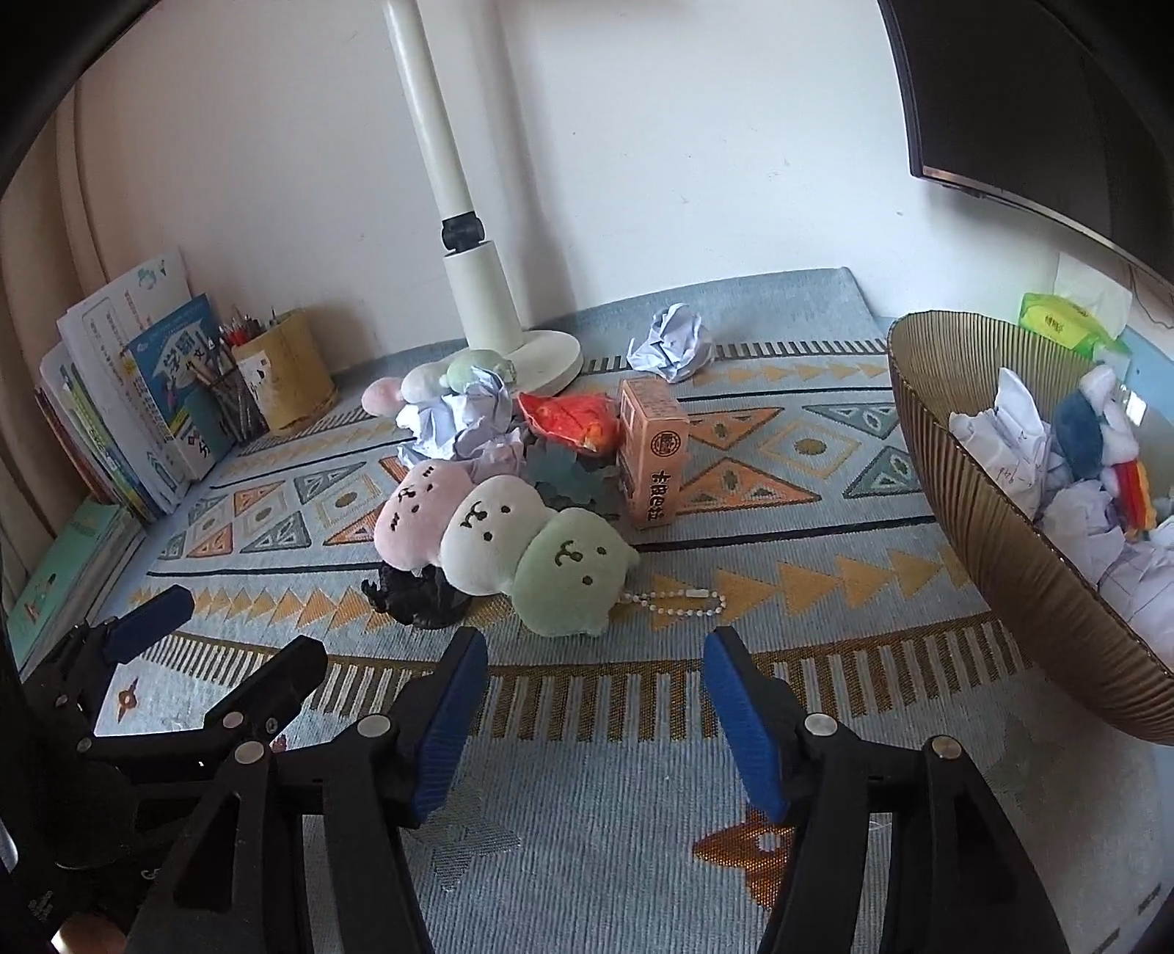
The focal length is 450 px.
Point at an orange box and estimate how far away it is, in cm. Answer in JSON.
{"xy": [654, 448], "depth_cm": 18.0}
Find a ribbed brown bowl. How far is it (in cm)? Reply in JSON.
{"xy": [947, 359], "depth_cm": 18.0}
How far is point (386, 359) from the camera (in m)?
0.455
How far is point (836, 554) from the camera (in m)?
0.175
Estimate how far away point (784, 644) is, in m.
0.152
